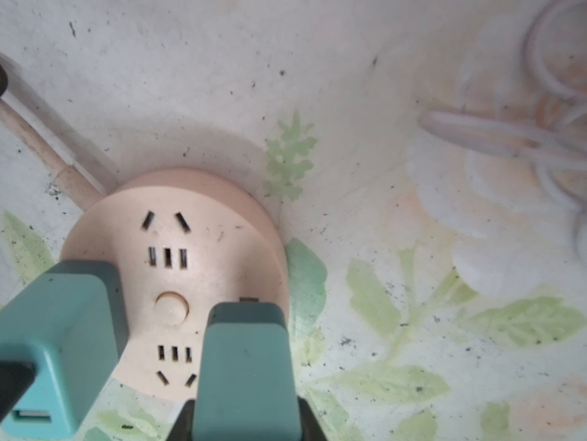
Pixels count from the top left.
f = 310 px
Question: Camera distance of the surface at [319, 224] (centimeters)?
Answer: 14.9cm

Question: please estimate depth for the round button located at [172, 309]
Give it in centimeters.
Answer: 12.2cm

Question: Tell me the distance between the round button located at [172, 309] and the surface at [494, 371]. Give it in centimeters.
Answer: 17.2cm

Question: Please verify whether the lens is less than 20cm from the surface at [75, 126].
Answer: yes

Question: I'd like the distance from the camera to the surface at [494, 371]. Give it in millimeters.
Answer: 184mm

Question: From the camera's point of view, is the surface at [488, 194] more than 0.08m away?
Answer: yes

